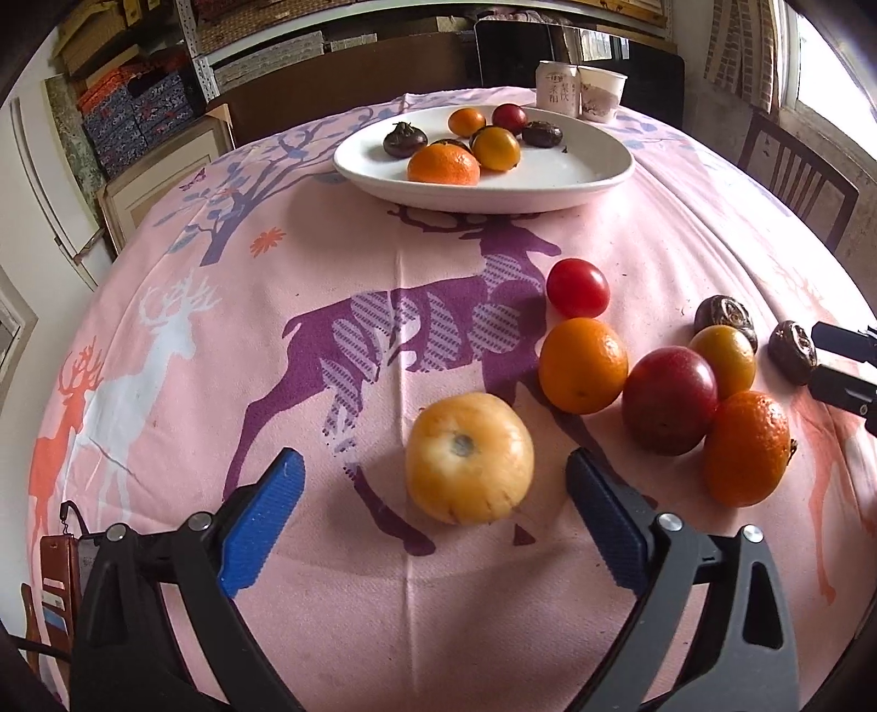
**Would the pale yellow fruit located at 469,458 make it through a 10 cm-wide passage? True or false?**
True.

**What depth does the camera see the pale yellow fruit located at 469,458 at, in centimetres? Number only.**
9.2

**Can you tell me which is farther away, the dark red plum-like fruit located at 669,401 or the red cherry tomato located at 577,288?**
red cherry tomato

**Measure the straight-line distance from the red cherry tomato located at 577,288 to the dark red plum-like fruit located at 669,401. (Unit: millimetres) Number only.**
68

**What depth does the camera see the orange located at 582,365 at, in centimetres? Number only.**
10.7

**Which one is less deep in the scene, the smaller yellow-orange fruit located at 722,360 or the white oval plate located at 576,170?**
smaller yellow-orange fruit

